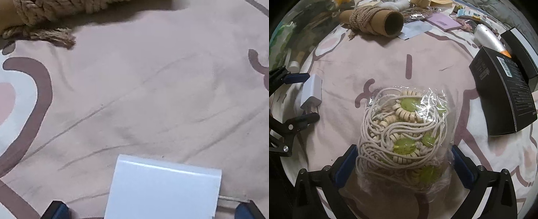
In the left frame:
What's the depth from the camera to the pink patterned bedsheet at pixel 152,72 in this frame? about 14.7 cm
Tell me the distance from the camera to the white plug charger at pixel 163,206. about 10.1 cm
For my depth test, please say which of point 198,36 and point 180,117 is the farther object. point 198,36
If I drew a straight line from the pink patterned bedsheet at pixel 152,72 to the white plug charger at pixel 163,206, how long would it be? about 8.0 cm
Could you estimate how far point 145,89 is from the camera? about 14.3 cm
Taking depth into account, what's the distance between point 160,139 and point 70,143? about 5.1 cm
